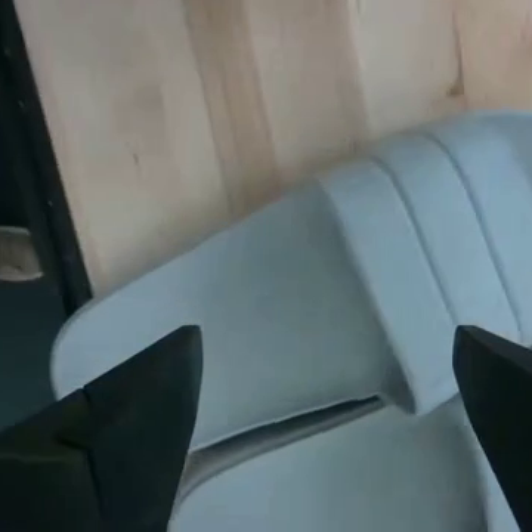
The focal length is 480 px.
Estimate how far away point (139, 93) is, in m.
0.211
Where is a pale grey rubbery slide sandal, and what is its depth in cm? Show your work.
Position in the image: (481, 226)
Edge pixels: (295, 190), (419, 412)
Apparent size = √((419 − 295)² + (412 − 190)²) = 254 px
Physical size ≈ 9.2 cm
Depth = focal length × physical size / apparent size = 480 × 9.2 / 254 = 17.4 cm
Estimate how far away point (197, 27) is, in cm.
20.8
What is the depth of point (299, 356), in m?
0.207
